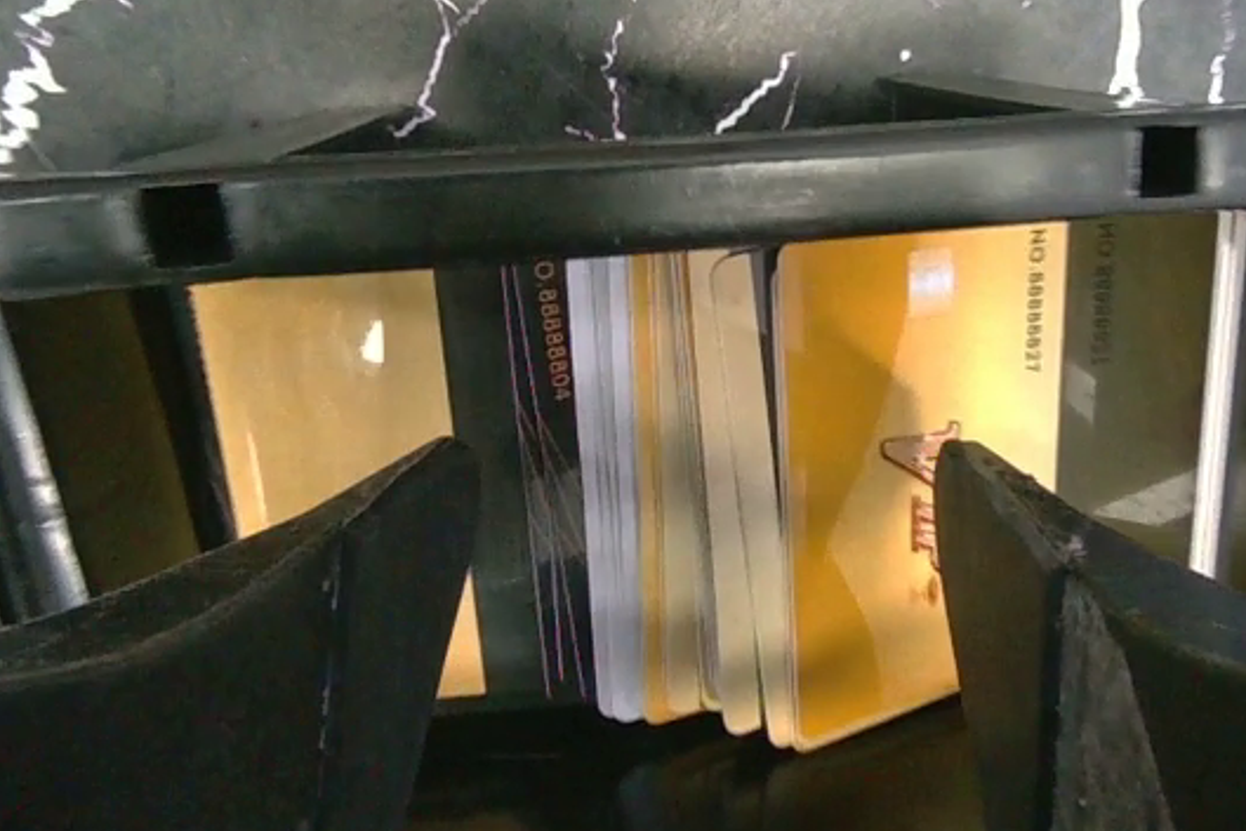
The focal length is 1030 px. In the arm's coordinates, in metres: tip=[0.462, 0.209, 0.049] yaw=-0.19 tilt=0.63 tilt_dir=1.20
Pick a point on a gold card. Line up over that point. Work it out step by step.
Gold card: pixel (922, 316)
Going straight down, the gripper lands at: (692, 437)
Gap right in the image ≈ 0.035 m
Gap up in the image ≈ 0.019 m
Image right, in the arm's axes = (cos(yaw), sin(yaw)) = (cos(-0.19), sin(-0.19)) = (0.982, -0.189)
Image up, in the arm's axes = (-sin(yaw), cos(yaw)) = (0.189, 0.982)
Move = gap right · image right + gap up · image up = 0.035 · (0.982, -0.189) + 0.019 · (0.189, 0.982) = (0.038, 0.012) m
Target = tip + move = (0.462, 0.209) + (0.038, 0.012) = (0.500, 0.221) m
Length of the move = √(0.038² + 0.012²) = 0.040 m
Lined up to begin with (within 0.02 m)? 0.040 ≥ 0.02, so no
